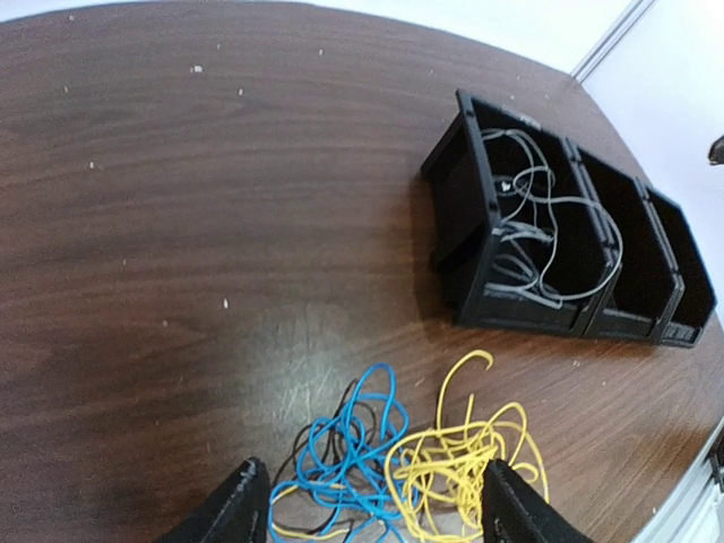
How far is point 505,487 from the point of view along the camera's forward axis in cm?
7.5

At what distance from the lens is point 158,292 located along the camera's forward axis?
0.666 ft

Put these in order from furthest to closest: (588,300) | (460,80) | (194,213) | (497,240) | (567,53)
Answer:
(567,53) → (460,80) → (588,300) → (194,213) → (497,240)

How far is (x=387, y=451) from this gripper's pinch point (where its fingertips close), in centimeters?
12.3

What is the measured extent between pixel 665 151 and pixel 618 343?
0.53m

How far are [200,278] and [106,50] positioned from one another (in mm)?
285

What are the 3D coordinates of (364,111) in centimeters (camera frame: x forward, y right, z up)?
(33.9, -0.7, 16.4)

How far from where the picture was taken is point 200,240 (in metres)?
0.23

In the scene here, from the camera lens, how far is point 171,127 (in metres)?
0.26

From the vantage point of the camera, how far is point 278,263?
0.787 ft

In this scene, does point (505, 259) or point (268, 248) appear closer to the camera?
point (268, 248)

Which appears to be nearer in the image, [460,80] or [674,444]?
[674,444]

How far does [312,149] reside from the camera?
0.963ft

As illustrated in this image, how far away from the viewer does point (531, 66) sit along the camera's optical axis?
0.58 m

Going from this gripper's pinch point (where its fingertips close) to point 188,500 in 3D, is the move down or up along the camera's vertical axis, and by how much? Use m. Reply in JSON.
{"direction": "down", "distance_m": 0.060}

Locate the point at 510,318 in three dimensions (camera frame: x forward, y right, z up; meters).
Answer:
(0.244, 0.094, -0.024)

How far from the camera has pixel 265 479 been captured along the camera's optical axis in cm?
9.1

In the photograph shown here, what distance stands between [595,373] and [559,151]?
20.4 centimetres

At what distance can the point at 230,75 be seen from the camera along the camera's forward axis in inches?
11.90

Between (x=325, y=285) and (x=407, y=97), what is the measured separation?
0.25 meters

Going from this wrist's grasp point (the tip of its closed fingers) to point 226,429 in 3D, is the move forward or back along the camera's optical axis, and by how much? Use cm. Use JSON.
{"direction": "forward", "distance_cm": 9.2}

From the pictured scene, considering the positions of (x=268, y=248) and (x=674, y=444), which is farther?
(x=674, y=444)

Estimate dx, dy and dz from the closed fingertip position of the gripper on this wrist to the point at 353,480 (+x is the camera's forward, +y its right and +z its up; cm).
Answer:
(10.3, -1.1, -5.9)

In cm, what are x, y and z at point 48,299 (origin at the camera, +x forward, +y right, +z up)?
(17.3, -19.5, -1.0)

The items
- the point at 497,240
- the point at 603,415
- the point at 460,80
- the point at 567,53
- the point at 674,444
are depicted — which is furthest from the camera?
the point at 567,53

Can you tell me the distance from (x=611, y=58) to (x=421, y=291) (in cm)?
78.8

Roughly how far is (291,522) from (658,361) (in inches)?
16.29
